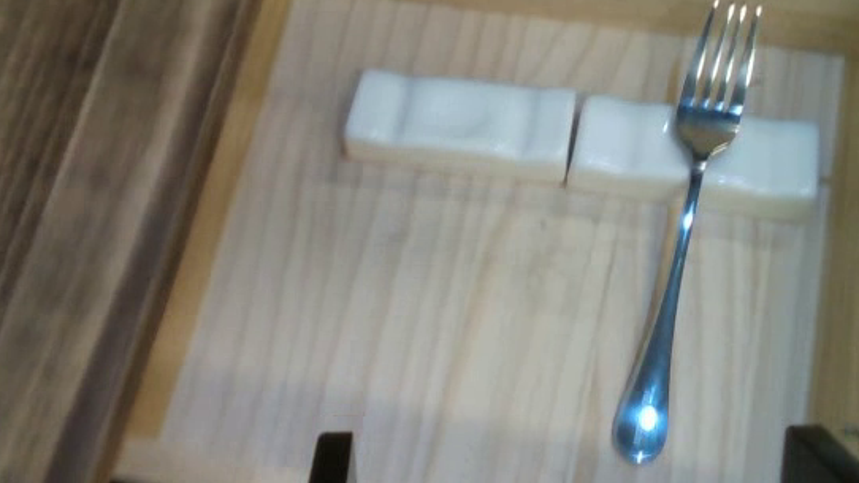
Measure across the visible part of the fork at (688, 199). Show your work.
Actual size ≈ 21.0 cm
Endpoints: (628, 460), (734, 5)
Size in the image = √((734 − 628)² + (460 − 5)²) = 467 px
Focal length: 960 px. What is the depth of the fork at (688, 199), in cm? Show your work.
Distance from the camera = focal length × actual size / size in the image = 960 × 21.0 / 467 = 43.2 cm
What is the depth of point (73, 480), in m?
0.319
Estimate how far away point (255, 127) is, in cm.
48.1
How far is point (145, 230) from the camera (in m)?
0.345
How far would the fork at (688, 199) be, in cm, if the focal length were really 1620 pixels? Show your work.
Distance from the camera = focal length × actual size / size in the image = 1620 × 21.0 / 467 = 72.8 cm
